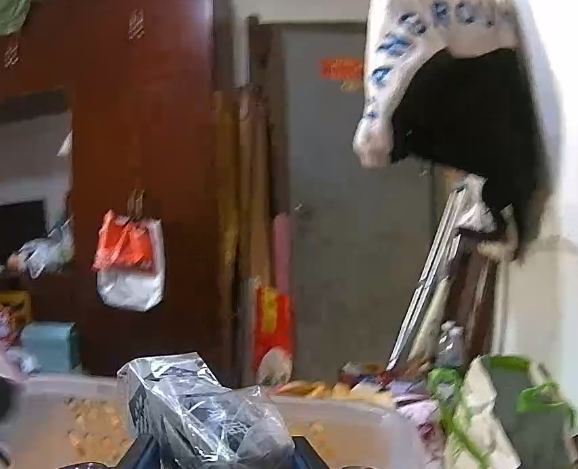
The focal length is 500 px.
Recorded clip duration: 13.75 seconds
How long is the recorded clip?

13.75 seconds

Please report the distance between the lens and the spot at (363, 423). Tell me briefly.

Approximately 0.25 metres.

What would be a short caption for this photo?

Plastic-wrapped item above a bin in a cluttered room

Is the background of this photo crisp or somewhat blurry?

Somewhat blurry

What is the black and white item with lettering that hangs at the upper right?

A piece of clothing

